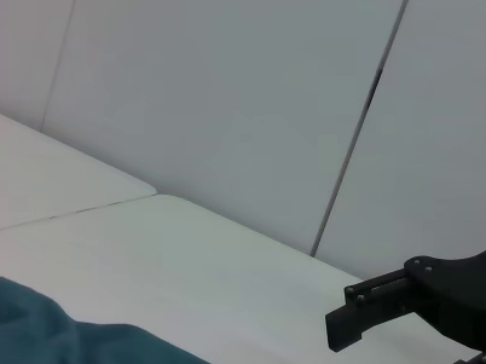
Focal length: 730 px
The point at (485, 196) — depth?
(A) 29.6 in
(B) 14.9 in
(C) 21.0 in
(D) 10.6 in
A
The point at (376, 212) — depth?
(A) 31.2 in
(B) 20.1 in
A
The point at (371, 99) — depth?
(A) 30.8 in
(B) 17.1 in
A
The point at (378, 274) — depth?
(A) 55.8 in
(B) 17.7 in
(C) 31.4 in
C
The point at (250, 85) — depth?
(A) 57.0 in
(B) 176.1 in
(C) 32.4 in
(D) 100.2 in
C
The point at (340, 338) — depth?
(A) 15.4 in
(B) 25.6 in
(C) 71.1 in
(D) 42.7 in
A
